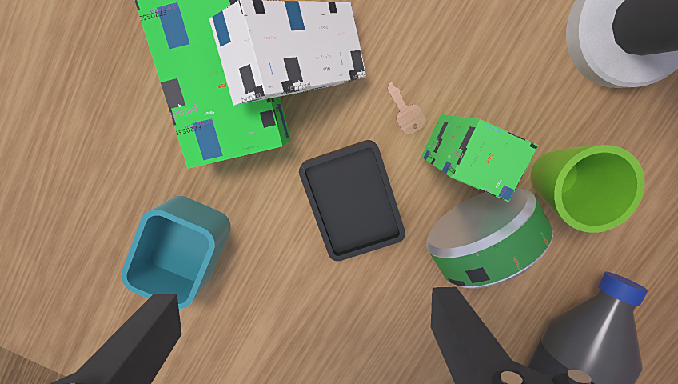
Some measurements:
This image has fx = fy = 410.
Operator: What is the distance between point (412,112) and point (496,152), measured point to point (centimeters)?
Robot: 10 centimeters
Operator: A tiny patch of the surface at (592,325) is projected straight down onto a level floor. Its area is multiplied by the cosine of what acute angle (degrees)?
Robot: 60°
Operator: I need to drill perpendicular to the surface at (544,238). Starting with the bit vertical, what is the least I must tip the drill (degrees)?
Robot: 40°
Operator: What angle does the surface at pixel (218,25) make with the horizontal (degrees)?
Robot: 42°
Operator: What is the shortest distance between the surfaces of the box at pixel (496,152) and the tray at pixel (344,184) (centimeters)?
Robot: 3 centimeters
